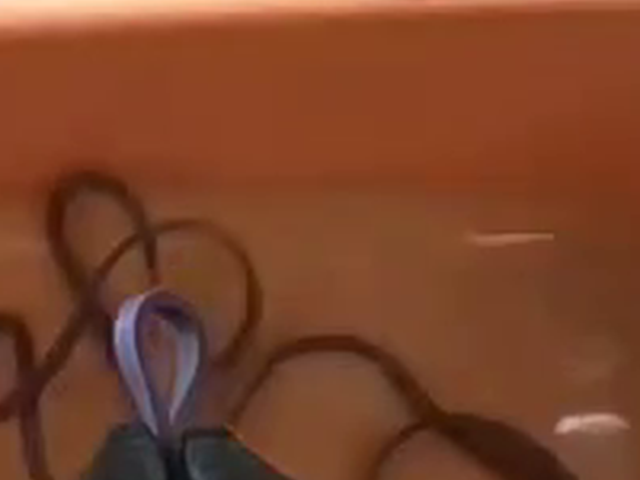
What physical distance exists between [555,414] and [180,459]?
0.083 m

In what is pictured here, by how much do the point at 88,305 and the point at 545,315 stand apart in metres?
0.070

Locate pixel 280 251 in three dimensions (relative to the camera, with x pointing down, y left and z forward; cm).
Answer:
(0.2, 0.7, 16.8)

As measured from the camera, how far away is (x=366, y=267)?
16.8 centimetres

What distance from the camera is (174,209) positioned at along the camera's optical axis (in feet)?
0.545

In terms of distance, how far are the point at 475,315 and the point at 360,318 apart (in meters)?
0.017

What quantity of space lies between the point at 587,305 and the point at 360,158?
4.1cm

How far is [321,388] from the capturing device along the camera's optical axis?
16.5cm

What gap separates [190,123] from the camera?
14.7cm

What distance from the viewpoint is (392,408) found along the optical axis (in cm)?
16.5

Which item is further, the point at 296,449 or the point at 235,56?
the point at 296,449

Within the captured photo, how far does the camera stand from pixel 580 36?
0.435 feet

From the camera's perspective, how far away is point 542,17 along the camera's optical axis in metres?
0.129

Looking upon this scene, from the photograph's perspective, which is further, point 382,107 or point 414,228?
point 414,228

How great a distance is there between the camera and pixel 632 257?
0.170m

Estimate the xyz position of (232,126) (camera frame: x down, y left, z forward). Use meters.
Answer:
(-0.016, 0.013, 0.148)

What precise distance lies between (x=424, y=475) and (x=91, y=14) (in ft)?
0.281

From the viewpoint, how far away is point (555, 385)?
16.6 centimetres

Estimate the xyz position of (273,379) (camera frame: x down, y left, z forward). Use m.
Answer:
(0.022, 0.008, 0.165)

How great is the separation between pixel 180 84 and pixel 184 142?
15 millimetres
